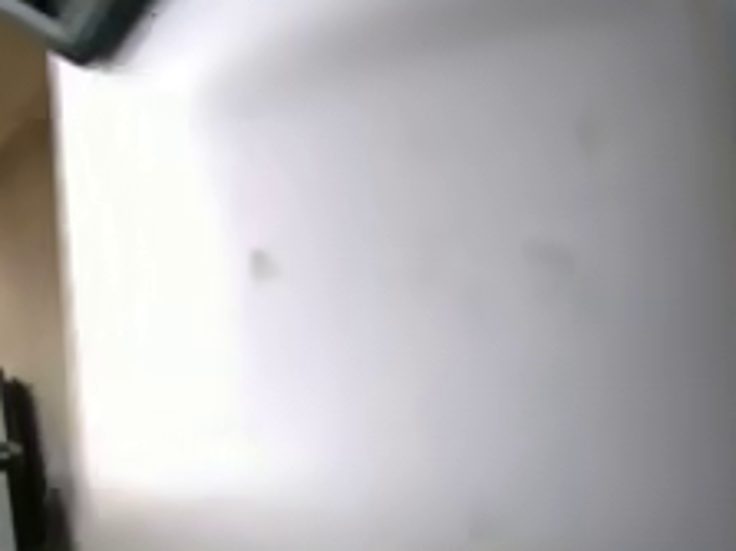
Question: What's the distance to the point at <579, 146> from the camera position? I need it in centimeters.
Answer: 9.4 centimeters

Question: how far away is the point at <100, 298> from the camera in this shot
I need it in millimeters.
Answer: 100 millimeters

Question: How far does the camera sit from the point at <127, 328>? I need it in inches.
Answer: 3.8 inches

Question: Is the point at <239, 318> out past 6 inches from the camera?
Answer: no

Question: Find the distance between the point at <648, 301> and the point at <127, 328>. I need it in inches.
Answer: 1.8 inches

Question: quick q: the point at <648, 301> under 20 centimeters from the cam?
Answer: yes

